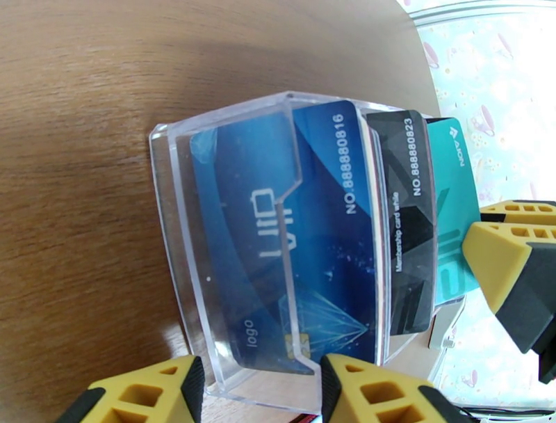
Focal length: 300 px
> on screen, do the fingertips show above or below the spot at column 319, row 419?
Above
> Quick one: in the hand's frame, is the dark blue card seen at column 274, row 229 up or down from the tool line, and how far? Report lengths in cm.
Up: 4.7 cm
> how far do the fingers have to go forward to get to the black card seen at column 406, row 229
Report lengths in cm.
1.6 cm
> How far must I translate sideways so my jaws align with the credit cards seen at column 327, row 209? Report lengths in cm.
Right: 1.3 cm
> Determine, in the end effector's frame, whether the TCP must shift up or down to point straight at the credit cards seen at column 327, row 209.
Up
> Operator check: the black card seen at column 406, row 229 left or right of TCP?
Right
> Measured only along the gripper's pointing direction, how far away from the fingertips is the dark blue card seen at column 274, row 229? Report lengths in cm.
0.9 cm
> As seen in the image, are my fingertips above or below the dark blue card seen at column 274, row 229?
Below
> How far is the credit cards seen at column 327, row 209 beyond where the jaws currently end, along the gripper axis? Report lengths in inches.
0.3 in
